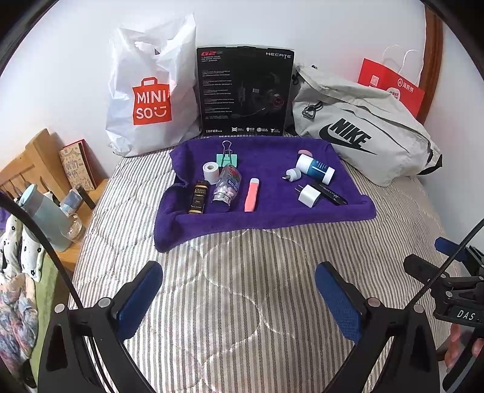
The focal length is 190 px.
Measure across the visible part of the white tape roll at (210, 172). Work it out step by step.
Physical size: about 4.3 cm
Edges: (210, 161), (212, 184)
Size in pixels = sqrt((212 - 210)^2 + (184 - 161)^2) = 23 px
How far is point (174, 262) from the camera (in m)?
0.252
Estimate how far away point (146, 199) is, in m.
0.325
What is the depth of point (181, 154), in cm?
34.9
